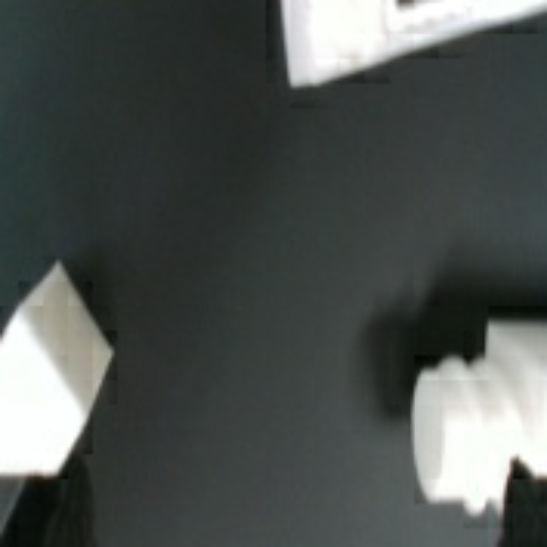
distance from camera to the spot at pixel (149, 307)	14.2cm
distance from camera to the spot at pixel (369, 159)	14.6cm
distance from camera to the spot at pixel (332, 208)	14.6cm
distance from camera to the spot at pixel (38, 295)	11.9cm
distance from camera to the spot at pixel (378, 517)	15.8cm
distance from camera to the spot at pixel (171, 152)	13.9cm
